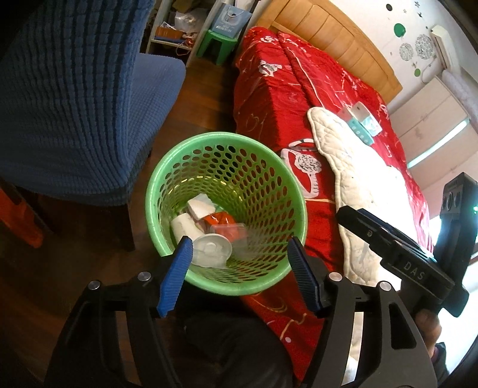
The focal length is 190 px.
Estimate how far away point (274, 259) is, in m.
0.306
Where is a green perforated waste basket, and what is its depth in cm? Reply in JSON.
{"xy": [185, 170], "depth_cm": 33.8}
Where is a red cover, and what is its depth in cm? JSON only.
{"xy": [299, 89], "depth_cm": 56.8}
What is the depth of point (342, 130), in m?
0.434
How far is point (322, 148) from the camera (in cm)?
39.8
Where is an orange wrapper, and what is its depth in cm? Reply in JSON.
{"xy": [218, 221], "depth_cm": 44.6}
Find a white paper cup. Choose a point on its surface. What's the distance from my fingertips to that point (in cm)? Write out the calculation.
Where the fingertips would meet: at (240, 241), depth ≈ 13.1 cm
White paper cup: at (182, 227), depth ≈ 39.8 cm
Ahead = object depth - fingertip depth = 39.8 - 13.1 = 26.7 cm
Right of the fingertips ≈ -13.0 cm
Down from the fingertips ≈ 4.3 cm
Straight-line distance = √(ahead² + right² + down²) = √(26.7² + (-13.0)² + 4.3²) = 30.0 cm
